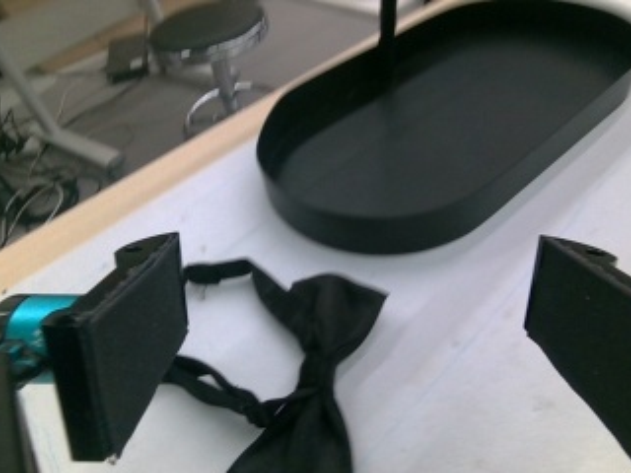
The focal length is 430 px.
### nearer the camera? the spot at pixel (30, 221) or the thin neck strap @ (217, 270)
The thin neck strap @ (217, 270).

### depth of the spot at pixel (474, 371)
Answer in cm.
Approx. 17.9 centimetres.

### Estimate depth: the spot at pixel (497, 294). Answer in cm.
Approx. 20.3 centimetres.

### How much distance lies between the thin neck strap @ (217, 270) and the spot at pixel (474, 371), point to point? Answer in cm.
Approx. 13.2 centimetres.

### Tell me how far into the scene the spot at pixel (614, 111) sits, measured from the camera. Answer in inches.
Approx. 11.1 inches.

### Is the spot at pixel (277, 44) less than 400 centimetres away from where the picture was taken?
Yes.

